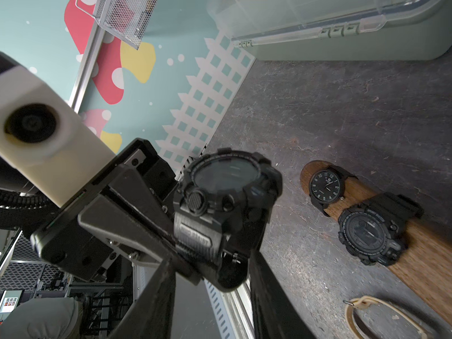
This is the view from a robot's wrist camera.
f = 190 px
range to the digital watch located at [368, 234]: 0.185 m
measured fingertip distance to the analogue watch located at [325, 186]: 0.203 m
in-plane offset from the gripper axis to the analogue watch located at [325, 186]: 0.144 m right, 0.041 m down
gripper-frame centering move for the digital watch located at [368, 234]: 0.154 m right, 0.051 m down
